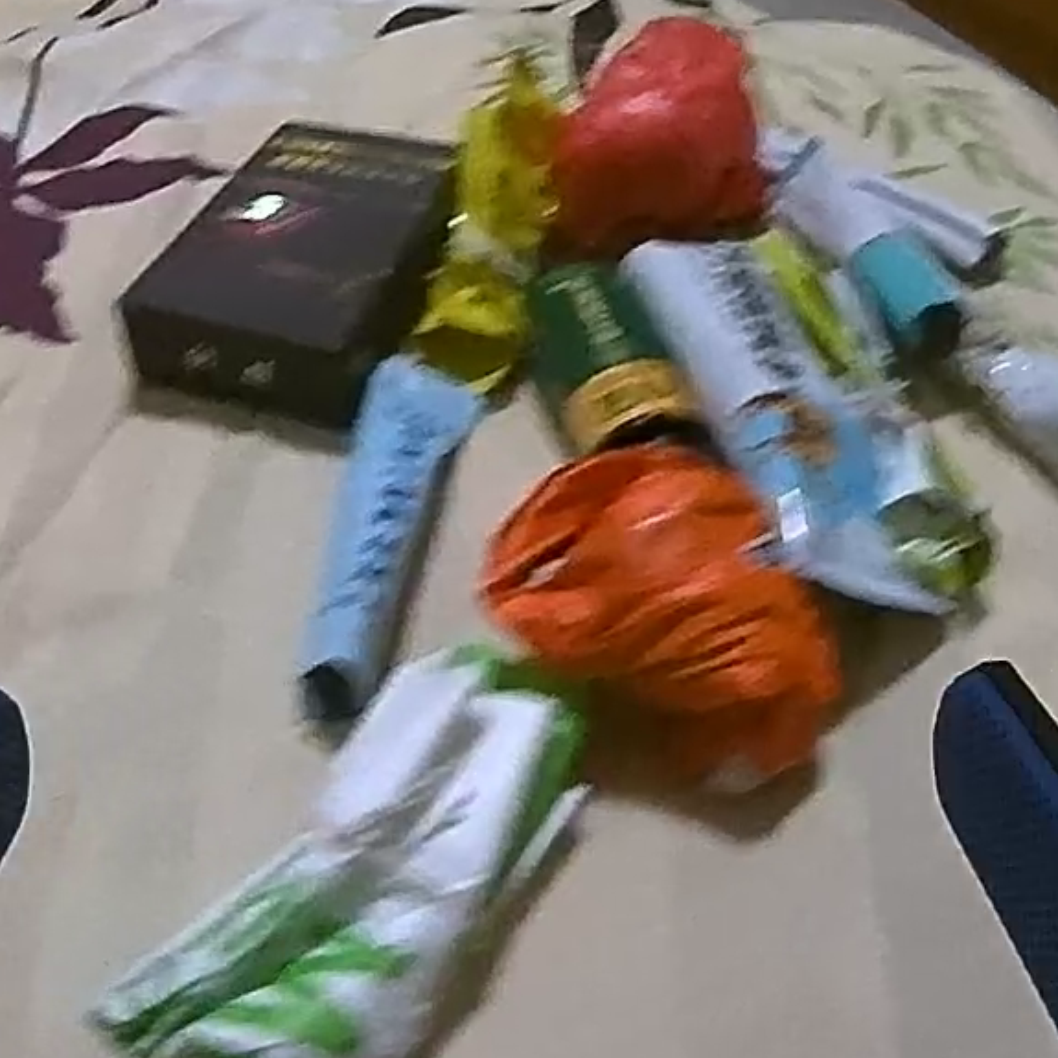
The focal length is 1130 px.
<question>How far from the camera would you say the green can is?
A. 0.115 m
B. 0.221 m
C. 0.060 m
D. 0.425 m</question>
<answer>B. 0.221 m</answer>
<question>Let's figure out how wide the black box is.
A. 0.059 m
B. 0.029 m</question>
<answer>A. 0.059 m</answer>
